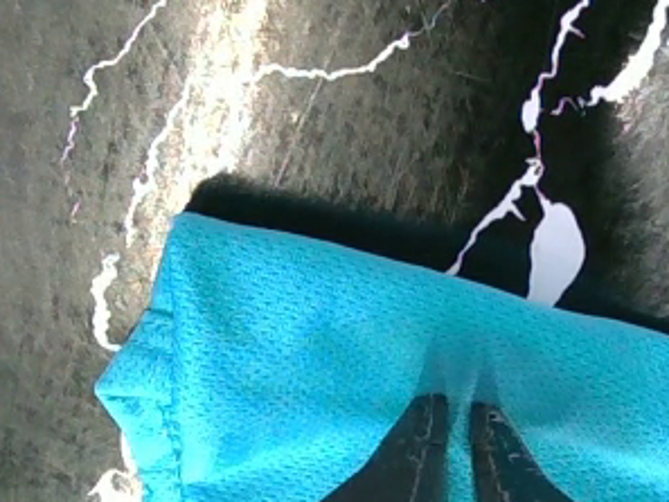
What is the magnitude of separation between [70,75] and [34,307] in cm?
4.1

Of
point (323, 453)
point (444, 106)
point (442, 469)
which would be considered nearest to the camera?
point (442, 469)

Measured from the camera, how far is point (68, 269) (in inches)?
5.85

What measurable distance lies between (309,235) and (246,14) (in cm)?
3.4

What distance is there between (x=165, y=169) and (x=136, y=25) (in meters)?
0.021

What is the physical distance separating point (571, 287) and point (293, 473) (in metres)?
0.057

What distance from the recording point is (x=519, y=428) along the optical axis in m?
0.139

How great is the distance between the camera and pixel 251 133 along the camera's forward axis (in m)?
0.134

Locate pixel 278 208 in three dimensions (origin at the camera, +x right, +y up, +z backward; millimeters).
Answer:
(-8, 6, -138)

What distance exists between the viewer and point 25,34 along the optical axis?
0.435 ft

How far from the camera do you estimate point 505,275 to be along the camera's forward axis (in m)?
0.137

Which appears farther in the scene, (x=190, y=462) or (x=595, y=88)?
(x=190, y=462)

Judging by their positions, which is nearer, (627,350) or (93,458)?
(627,350)

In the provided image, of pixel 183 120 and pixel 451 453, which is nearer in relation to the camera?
pixel 451 453

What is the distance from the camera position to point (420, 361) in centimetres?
13.7

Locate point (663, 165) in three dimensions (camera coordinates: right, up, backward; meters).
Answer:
(0.048, 0.013, -0.125)

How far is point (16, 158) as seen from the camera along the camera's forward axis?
0.464 feet

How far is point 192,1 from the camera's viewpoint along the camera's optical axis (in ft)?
0.415

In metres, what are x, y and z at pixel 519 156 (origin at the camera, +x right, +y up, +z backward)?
(0.027, 0.014, -0.128)

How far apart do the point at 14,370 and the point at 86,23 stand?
0.207 ft

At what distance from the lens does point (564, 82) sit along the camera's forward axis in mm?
122

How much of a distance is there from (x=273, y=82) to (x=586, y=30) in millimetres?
45

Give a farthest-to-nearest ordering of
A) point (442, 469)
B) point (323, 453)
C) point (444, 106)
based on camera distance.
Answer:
point (323, 453)
point (444, 106)
point (442, 469)
